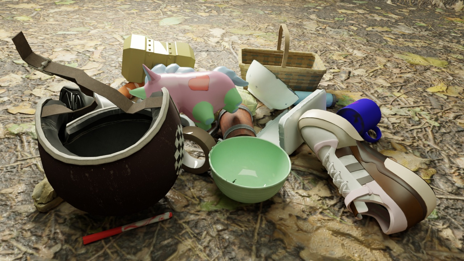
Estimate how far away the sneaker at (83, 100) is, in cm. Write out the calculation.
Edges: (67, 122), (114, 105)
Physical span across the view ≈ 11.4 cm
Apparent span = √((114 - 67)² + (122 - 105)²) = 50 px
Focal length ≈ 330 px
Distance = focal length × physical span / apparent span = 330 × 11.4 / 50 = 75.2 cm
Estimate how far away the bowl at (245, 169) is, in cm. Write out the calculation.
Edges: (209, 165), (291, 166)
Physical span across the view ≈ 15.2 cm
Apparent span = √((291 - 209)² + (166 - 165)²) = 82 px
Distance = focal length × physical span / apparent span = 330 × 15.2 / 82 = 61.2 cm
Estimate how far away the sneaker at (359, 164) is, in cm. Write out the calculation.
Edges: (299, 117), (427, 216)
Physical span across the view ≈ 30.7 cm
Apparent span = √((427 - 299)² + (216 - 117)²) = 162 px
Distance = focal length × physical span / apparent span = 330 × 30.7 / 162 = 62.5 cm
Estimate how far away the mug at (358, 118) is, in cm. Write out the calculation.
Edges: (344, 107), (378, 139)
Physical span across the view ≈ 11.8 cm
Apparent span = √((378 - 344)² + (139 - 107)²) = 47 px
Distance = focal length × physical span / apparent span = 330 × 11.8 / 47 = 82.9 cm
